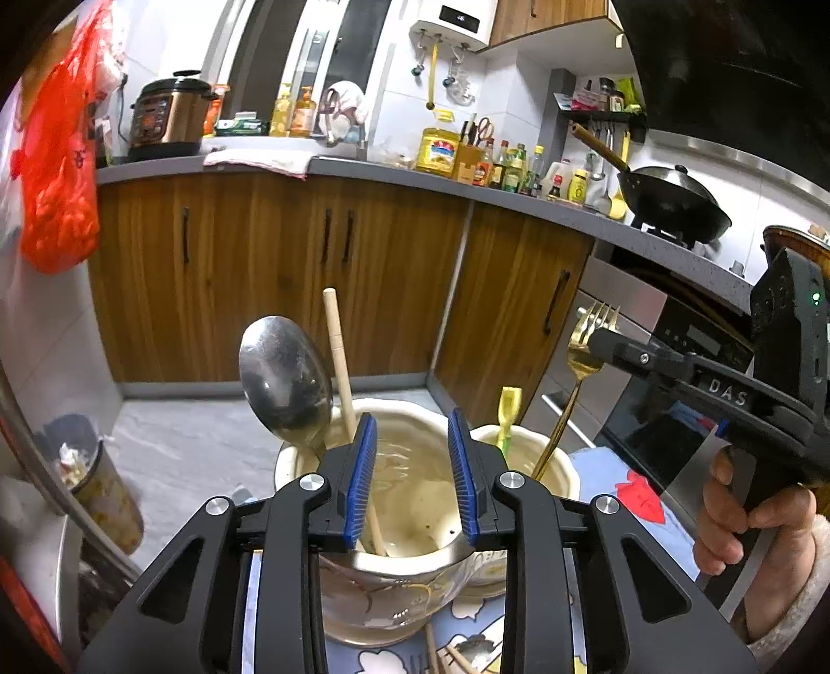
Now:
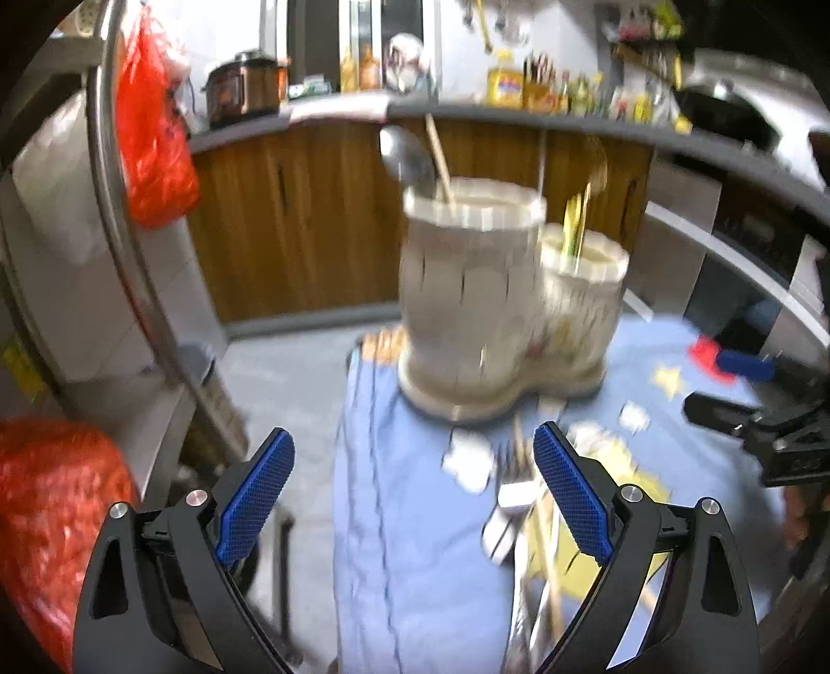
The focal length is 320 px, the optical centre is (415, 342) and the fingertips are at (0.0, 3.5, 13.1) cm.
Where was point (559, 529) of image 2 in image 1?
out of view
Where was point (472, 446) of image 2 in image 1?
[383, 664]
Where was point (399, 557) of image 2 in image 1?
out of view
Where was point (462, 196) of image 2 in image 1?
[366, 403]
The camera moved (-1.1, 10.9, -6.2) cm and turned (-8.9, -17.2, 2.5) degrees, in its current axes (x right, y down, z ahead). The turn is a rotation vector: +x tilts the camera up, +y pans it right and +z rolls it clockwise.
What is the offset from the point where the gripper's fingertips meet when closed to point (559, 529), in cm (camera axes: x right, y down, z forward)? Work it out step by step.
In image 1: out of view, so can't triangulate
Estimated depth ≈ 16.0 cm
Right of the camera ≈ 9.0 cm
Down from the camera ≈ 11.7 cm
Offset = (right, down, depth) − fingertips = (9.0, 11.7, 16.0) − (0.0, 3.5, 13.1) = (9.0, 8.2, 2.9) cm
Is that point where the fingertips would close? no
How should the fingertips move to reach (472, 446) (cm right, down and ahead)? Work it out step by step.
In image 1: (383, 664)
Lens distortion: too large to triangulate
Estimated depth ≈ 21.5 cm
Right of the camera ≈ 4.1 cm
Down from the camera ≈ 7.3 cm
Offset = (right, down, depth) − fingertips = (4.1, 7.3, 21.5) − (0.0, 3.5, 13.1) = (4.1, 3.8, 8.4) cm
Is that point where the fingertips would close? no
